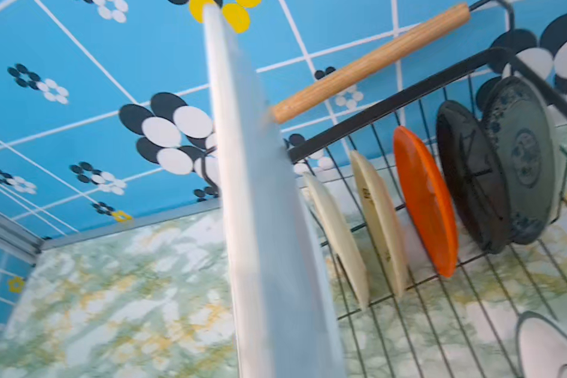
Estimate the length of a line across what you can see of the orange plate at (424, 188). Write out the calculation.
Physical size ~ 12.7 cm
Edge pixels: (396, 129), (456, 264)
Size in pixels = sqrt((456 - 396)**2 + (264 - 129)**2) = 148 px
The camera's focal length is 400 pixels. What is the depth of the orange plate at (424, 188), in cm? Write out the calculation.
Depth = focal length * physical size / size in pixels = 400 * 12.7 / 148 = 34.3 cm
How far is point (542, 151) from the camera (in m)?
0.334
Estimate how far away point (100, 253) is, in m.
0.700
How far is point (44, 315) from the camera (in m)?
0.668
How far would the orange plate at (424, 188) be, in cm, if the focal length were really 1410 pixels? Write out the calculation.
Depth = focal length * physical size / size in pixels = 1410 * 12.7 / 148 = 121.0 cm
